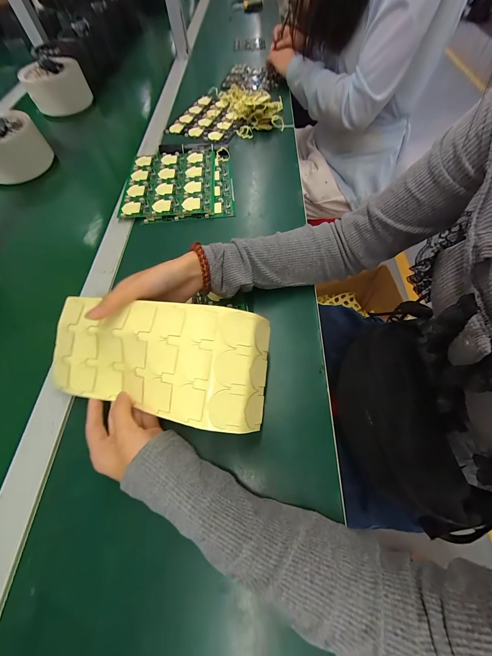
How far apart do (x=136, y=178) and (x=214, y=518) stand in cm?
55.0

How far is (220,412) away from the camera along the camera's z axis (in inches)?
8.59

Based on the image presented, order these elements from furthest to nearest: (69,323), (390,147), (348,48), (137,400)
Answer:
(390,147)
(348,48)
(69,323)
(137,400)

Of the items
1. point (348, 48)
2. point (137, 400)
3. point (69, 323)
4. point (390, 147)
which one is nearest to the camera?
point (137, 400)

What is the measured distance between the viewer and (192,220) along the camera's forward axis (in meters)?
0.427

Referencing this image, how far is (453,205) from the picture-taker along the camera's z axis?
22.2 cm

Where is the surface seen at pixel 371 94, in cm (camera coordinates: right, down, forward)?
(25.5, -47.7, 49.5)

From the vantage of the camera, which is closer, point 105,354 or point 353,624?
point 353,624

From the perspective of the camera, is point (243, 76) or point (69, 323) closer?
point (69, 323)

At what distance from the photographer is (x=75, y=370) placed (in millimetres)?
275

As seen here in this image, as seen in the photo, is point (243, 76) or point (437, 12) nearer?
point (437, 12)

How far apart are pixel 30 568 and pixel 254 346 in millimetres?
286

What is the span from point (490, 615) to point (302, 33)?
0.901m

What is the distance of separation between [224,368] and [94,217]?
1267 millimetres

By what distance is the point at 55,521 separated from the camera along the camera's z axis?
0.261 m

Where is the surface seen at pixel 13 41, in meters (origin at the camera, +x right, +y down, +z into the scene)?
(-0.970, -1.200, 1.025)

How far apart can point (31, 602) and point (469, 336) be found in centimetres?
42.8

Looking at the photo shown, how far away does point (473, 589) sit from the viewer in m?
0.155

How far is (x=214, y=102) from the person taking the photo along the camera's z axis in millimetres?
619

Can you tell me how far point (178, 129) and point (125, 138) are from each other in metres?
0.571

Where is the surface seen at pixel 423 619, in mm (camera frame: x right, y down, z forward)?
(113, 186, 161)

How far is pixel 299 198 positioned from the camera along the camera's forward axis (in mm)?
448

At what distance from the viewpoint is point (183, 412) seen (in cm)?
22.4
